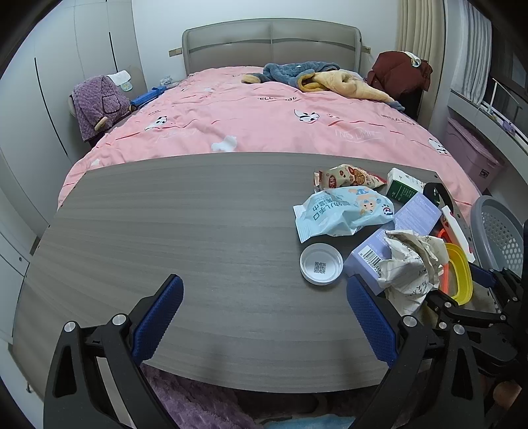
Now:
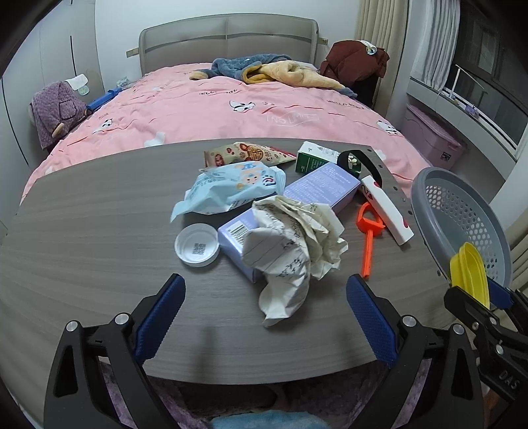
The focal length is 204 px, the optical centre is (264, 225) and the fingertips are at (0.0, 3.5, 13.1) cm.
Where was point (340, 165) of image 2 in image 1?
[426, 195]
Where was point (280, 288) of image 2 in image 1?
[403, 304]
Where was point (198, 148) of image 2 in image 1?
[280, 161]
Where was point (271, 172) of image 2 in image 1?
[385, 201]
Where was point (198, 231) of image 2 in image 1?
[318, 250]
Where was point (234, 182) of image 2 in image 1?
[358, 208]
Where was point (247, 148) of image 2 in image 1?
[353, 172]
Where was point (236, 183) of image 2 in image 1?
[359, 209]
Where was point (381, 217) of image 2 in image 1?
[453, 244]
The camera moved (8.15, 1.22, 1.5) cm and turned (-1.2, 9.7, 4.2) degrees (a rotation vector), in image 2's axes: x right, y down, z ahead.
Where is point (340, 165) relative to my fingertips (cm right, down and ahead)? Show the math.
In image 1: (426, 195)
Lens distortion: too large to triangulate
Estimated depth ≈ 21.5 cm
Right of the camera ≈ 8.7 cm
Down from the camera ≈ -6.9 cm
Offset = (right, down, depth) - fingertips = (8.7, -6.9, 21.5) - (0.0, 3.5, 13.1) = (8.7, -10.4, 8.4) cm
If I closed now, would that point be between the fingertips? no
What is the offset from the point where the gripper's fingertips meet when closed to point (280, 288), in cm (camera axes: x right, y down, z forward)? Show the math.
In image 1: (403, 304)
Lens distortion: too large to triangulate
Estimated depth ≈ 12.8 cm
Right of the camera = (x - centre x) × depth / focal length = (280 - 264) × 12.8 / 204 = 1.0 cm
Down from the camera = (y - centre y) × depth / focal length = (288 - 225) × 12.8 / 204 = 4.0 cm
Offset = (right, down, depth) - fingertips = (1.0, 4.0, 12.8) - (0.0, 3.5, 13.1) = (1.0, 0.5, -0.3) cm
If I closed now, would that point be between the fingertips? yes
